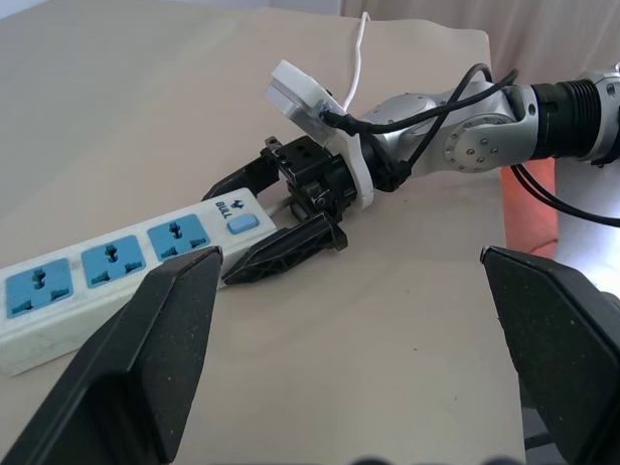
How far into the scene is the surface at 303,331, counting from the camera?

Close to 10.2 in.

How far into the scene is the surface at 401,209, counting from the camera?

Close to 13.3 in.

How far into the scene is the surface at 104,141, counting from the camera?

Close to 15.8 in.

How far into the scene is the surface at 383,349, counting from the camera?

Close to 9.9 in.

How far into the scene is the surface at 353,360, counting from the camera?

Close to 9.7 in.

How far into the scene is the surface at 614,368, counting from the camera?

Close to 2.3 in.

